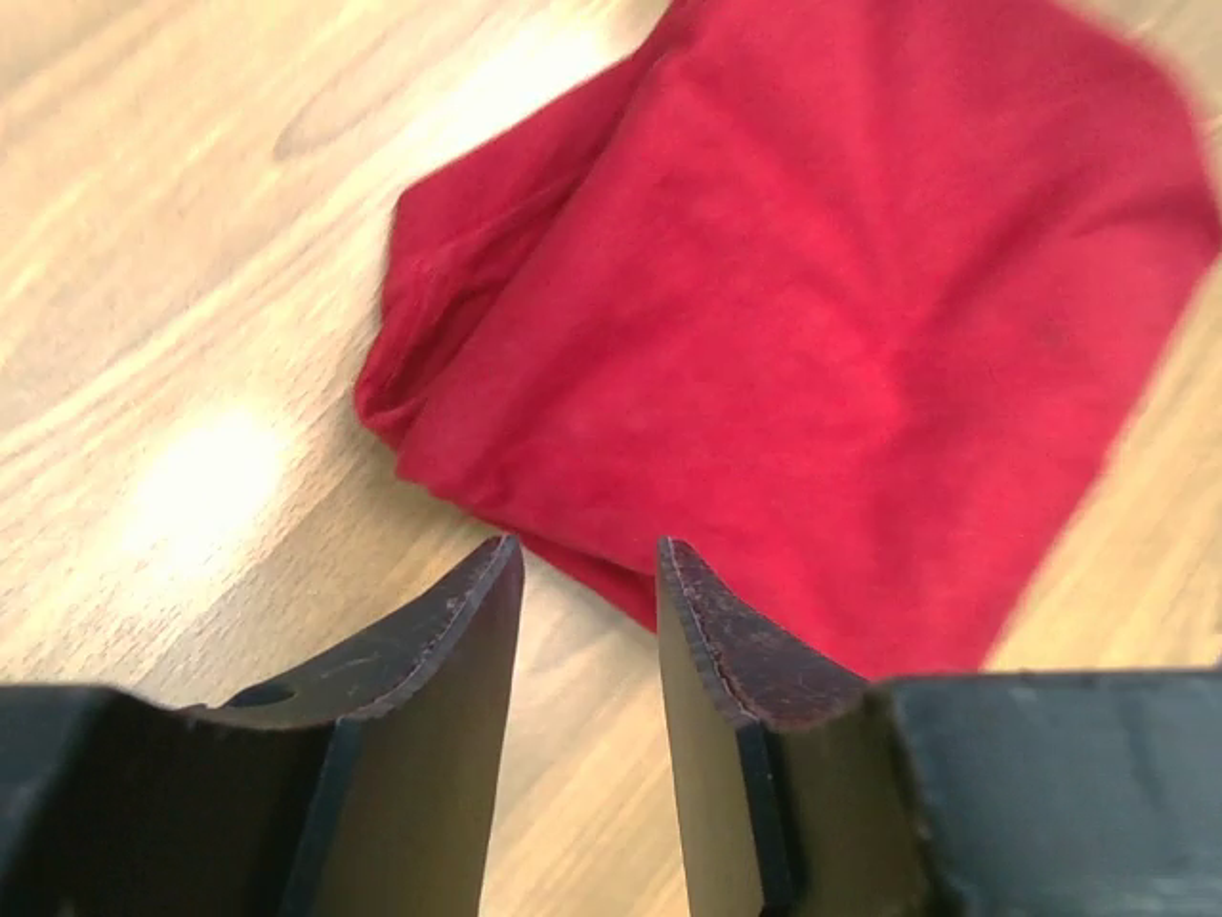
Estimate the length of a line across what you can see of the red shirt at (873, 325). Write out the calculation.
Physical size ≈ 21.0 cm
Opposite edges: (532, 117), (1103, 465)
Size in pixels = √((1103 - 532)² + (465 - 117)²) = 669 px
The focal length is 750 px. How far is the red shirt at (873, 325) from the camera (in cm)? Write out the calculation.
Distance from the camera = focal length · physical size / size in pixels = 750 · 21.0 / 669 = 23.5 cm
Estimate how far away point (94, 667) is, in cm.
18.3
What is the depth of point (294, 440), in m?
0.196
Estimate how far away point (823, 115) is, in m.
0.218
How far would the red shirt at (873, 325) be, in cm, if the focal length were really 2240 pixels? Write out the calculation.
Distance from the camera = focal length · physical size / size in pixels = 2240 · 21.0 / 669 = 70.3 cm
